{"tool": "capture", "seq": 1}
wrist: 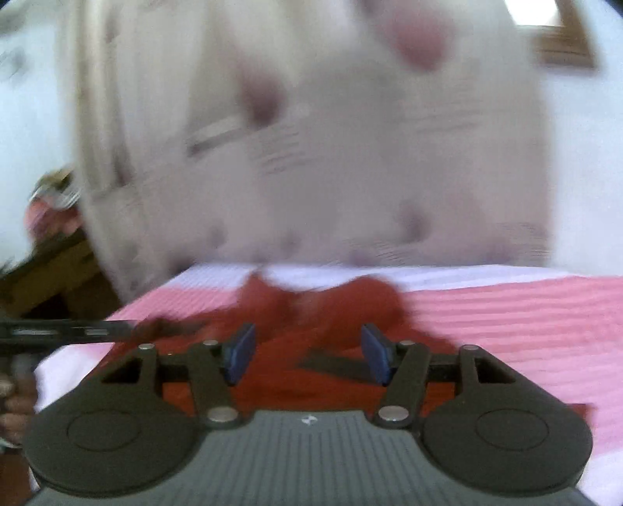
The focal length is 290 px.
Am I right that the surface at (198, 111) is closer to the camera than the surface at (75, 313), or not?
yes
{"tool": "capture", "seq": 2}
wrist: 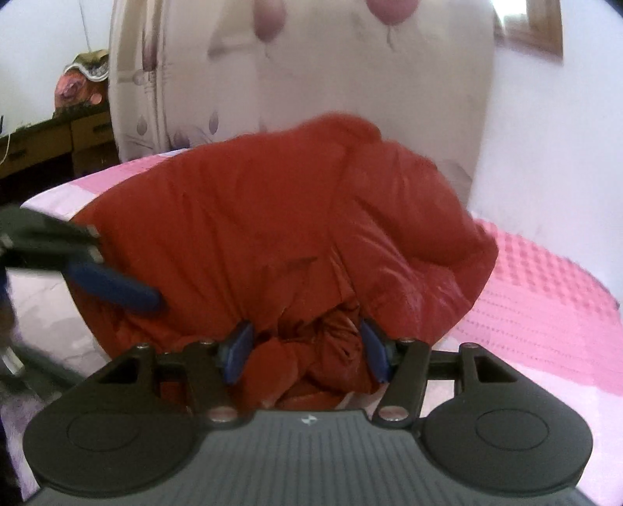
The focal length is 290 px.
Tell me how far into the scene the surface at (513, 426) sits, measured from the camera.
~4.4 centimeters
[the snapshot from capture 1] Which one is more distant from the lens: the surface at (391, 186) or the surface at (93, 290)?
the surface at (93, 290)
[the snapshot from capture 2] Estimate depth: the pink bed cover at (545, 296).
~28.5 centimeters
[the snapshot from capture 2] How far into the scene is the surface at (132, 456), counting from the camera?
~3.8 centimeters
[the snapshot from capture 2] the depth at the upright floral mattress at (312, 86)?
~51.9 centimeters
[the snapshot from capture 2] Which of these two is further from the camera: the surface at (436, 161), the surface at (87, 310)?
the surface at (436, 161)
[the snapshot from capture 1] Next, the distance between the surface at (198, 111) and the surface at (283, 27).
~28.3 centimeters
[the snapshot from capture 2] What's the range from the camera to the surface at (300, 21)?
~43.3 centimeters
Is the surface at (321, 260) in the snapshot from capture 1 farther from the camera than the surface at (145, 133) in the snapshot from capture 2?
no
